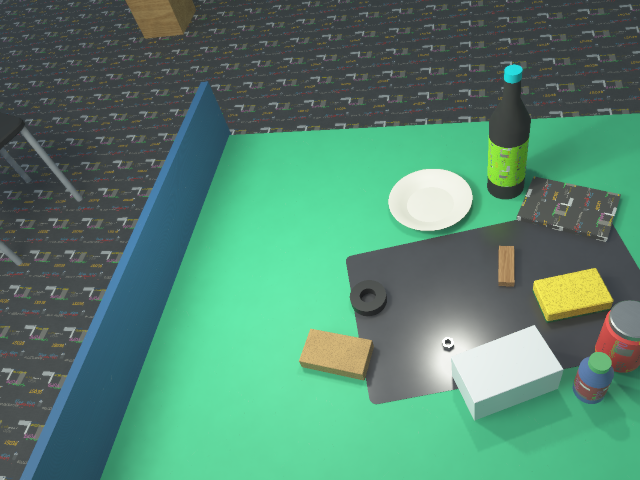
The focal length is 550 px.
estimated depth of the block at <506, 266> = 106.5 centimetres
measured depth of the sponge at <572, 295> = 98.0 centimetres
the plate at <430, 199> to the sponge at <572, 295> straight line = 36.7 centimetres
